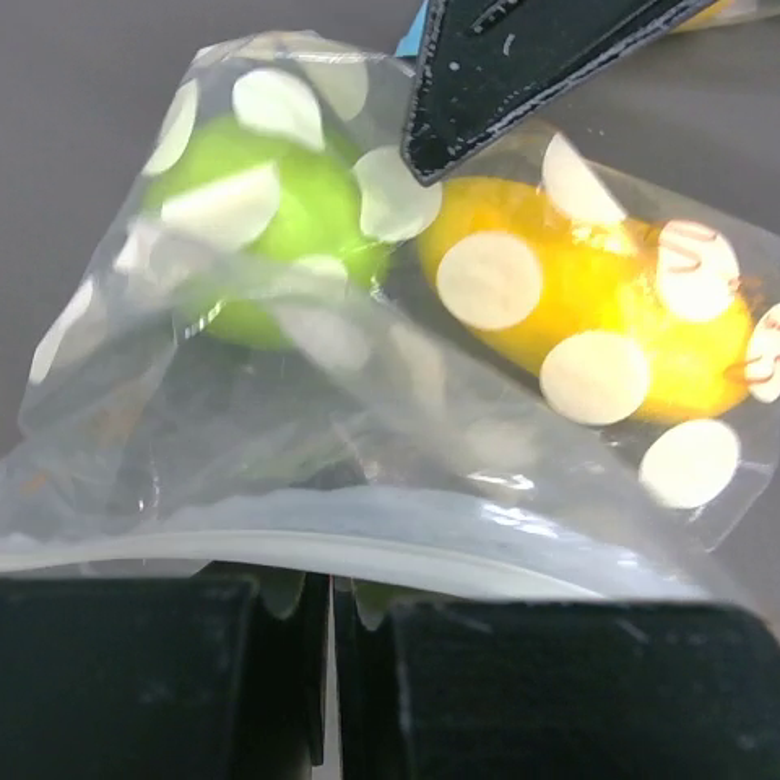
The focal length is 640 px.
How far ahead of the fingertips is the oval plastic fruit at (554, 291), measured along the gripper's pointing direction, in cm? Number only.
5.5
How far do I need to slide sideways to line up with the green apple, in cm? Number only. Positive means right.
-2.1
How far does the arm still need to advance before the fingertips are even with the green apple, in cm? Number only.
8.2
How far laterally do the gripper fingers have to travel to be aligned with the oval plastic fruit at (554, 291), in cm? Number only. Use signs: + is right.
6.3
